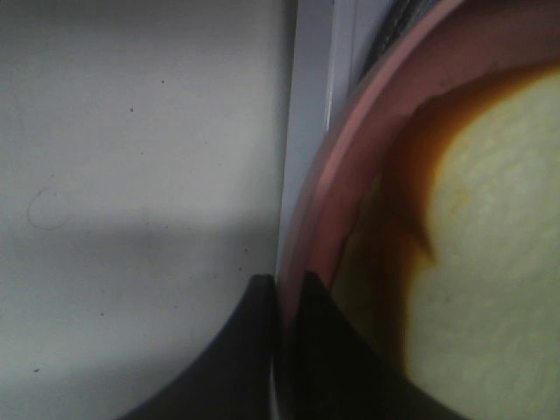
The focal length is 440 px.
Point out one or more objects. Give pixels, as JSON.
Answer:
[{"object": "pink plate", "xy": [351, 158]}]

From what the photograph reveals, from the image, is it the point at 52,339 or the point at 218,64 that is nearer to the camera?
the point at 52,339

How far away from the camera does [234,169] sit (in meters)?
0.186

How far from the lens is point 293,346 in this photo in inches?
4.00

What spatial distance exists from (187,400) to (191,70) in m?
0.140

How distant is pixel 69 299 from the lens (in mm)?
163

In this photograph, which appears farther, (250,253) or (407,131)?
(250,253)

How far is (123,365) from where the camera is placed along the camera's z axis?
0.172 metres

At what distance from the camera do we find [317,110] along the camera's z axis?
160 millimetres

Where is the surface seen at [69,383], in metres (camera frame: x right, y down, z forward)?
(-0.078, 0.071, 0.164)

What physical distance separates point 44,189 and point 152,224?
0.040 m

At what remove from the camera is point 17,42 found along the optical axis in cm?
15.2

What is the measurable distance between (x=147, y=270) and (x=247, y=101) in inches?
3.19

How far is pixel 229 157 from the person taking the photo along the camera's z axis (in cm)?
18.5

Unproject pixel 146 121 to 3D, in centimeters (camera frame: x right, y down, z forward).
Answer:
(-5.2, -2.8, 17.1)

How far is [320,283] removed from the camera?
110 millimetres

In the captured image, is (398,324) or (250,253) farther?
(250,253)

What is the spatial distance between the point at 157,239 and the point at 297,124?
0.072 meters
